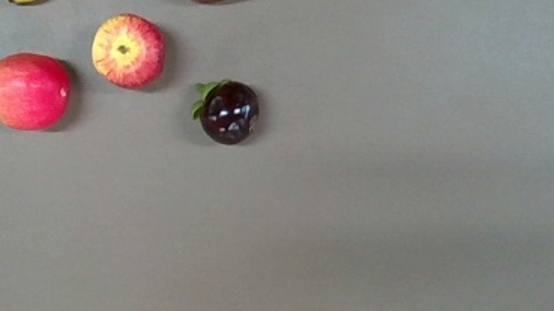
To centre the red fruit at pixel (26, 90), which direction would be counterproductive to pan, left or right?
right
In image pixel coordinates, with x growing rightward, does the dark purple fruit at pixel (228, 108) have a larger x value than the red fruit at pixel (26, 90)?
yes
